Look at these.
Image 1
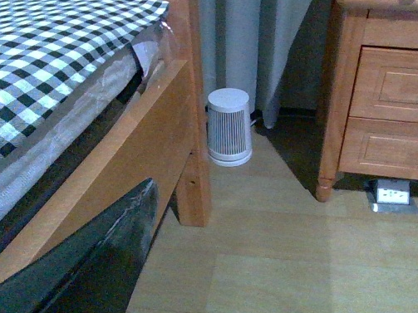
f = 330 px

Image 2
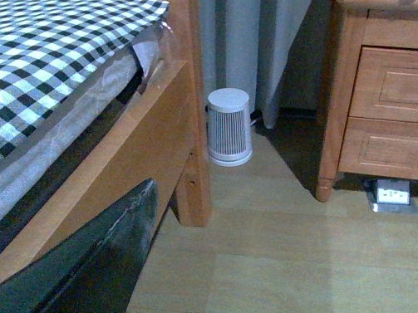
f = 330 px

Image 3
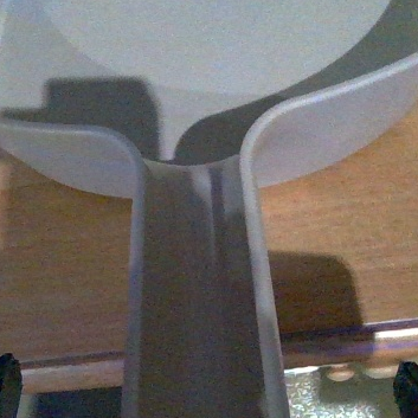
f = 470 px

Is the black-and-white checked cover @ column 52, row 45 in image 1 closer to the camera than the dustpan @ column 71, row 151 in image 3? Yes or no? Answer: no
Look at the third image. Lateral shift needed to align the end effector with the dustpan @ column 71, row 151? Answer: left by 36 millimeters
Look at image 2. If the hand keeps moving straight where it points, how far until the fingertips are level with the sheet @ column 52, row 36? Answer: 230 millimeters
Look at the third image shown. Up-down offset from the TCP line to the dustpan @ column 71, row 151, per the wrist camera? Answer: up by 32 millimeters
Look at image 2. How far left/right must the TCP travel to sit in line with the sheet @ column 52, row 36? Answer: left by 202 millimeters
